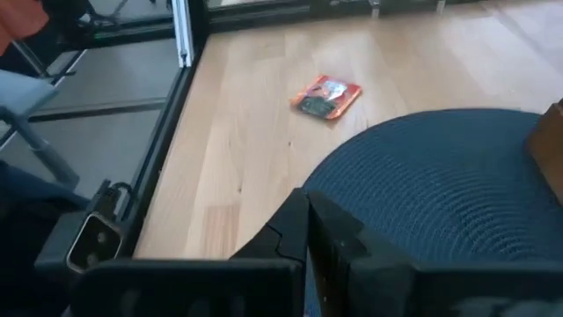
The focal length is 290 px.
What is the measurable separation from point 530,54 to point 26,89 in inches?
35.06

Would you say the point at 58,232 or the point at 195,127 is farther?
the point at 195,127

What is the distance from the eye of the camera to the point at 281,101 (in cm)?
36.9

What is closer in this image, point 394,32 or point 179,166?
point 179,166

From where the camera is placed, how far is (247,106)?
370mm

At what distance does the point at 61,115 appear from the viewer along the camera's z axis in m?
1.778

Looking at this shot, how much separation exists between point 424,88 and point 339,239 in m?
0.341

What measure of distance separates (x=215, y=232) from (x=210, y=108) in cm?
18.3

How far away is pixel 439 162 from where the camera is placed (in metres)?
0.274

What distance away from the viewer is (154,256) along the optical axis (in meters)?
0.249

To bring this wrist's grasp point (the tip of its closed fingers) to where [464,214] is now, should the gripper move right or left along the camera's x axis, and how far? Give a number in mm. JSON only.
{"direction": "right", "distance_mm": 141}

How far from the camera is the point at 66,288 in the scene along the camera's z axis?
0.233 meters

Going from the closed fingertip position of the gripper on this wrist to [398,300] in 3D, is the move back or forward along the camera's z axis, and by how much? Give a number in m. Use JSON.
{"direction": "back", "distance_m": 0.066}

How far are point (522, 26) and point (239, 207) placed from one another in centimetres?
47.8

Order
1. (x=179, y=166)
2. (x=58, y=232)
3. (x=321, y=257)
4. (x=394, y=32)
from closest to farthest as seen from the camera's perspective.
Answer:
(x=321, y=257), (x=58, y=232), (x=179, y=166), (x=394, y=32)

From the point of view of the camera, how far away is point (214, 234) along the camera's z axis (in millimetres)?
256

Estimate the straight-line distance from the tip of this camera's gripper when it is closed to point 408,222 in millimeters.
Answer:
165

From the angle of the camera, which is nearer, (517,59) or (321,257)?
(321,257)

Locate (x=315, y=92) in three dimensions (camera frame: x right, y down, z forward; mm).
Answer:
(42, -84, 365)

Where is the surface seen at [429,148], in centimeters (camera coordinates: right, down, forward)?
(14.8, -1.0, 28.6)

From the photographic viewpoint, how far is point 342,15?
19.62 inches

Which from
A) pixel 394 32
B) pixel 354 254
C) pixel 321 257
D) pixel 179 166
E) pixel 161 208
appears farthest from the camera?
pixel 394 32

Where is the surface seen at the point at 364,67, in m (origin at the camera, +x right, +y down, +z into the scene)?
(0.114, -0.126, 0.396)

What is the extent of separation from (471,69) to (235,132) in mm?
313

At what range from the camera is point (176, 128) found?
0.367 metres

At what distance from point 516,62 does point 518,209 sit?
23.1 centimetres

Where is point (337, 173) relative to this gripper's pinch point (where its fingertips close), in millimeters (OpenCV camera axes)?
(43, -3, 171)
